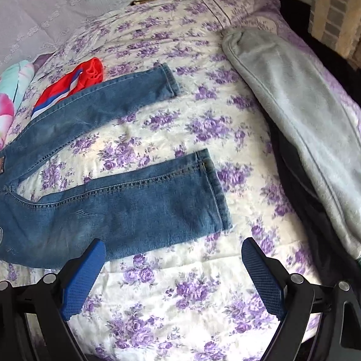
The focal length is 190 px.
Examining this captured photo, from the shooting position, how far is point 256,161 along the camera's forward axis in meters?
0.26

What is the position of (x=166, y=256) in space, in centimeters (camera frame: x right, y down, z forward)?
(-1.7, 9.6, 22.4)

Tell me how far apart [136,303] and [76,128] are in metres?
0.33

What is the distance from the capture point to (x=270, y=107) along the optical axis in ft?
0.86

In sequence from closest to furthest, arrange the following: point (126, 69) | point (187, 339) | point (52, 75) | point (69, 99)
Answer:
point (187, 339)
point (69, 99)
point (126, 69)
point (52, 75)

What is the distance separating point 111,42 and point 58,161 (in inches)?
16.34

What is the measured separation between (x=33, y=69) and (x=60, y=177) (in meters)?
0.63

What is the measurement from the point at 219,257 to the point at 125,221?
131 mm

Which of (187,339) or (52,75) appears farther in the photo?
(52,75)

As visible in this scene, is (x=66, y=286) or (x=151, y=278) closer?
(x=66, y=286)

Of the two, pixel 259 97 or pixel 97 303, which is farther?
pixel 259 97

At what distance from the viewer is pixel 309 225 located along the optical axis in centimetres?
20.1

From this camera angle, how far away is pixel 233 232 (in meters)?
0.23

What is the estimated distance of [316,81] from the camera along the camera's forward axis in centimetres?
27.0

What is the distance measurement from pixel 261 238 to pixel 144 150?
21.6cm

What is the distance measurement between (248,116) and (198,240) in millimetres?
224

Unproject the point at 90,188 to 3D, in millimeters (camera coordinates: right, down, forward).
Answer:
(-141, 12, 272)

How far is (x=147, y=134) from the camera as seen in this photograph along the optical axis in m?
0.31

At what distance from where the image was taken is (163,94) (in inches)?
12.75

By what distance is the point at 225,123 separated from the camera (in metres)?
0.30

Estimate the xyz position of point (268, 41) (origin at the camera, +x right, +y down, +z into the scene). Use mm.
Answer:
(228, -360, 344)

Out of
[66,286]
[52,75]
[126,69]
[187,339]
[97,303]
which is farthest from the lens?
[52,75]

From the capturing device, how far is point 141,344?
0.17 m
